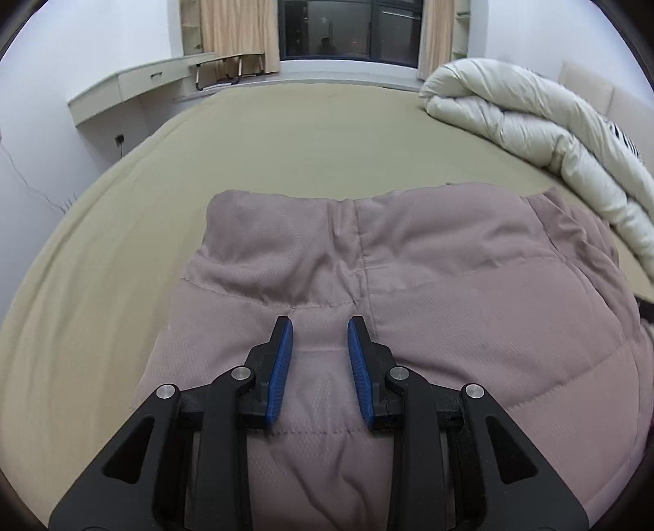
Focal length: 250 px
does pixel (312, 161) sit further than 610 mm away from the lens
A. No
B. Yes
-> A. No
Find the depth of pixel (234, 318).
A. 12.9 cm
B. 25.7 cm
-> A. 12.9 cm
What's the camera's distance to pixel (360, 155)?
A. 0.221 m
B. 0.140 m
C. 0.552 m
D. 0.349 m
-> D. 0.349 m
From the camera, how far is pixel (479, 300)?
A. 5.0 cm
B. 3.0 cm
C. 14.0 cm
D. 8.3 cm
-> C. 14.0 cm
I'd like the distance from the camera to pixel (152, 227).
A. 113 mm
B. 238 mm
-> B. 238 mm
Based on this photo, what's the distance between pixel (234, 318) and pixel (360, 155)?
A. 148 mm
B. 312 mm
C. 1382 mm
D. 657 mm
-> B. 312 mm
